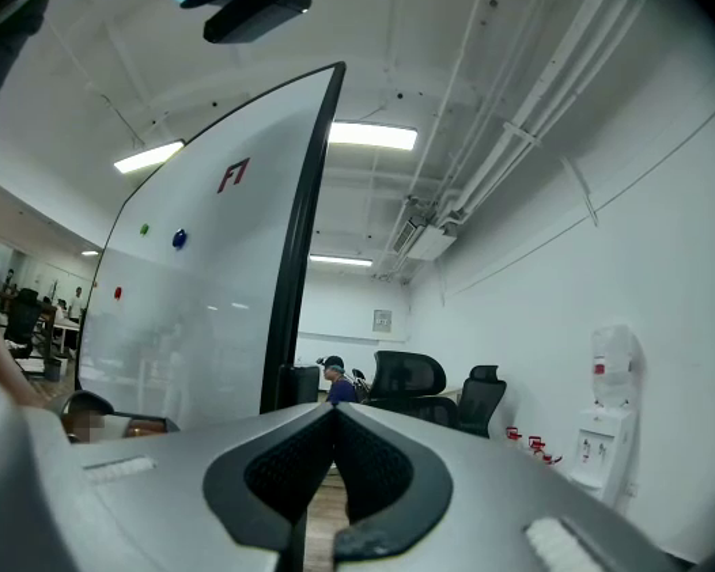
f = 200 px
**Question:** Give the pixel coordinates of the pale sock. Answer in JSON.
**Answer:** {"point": null}

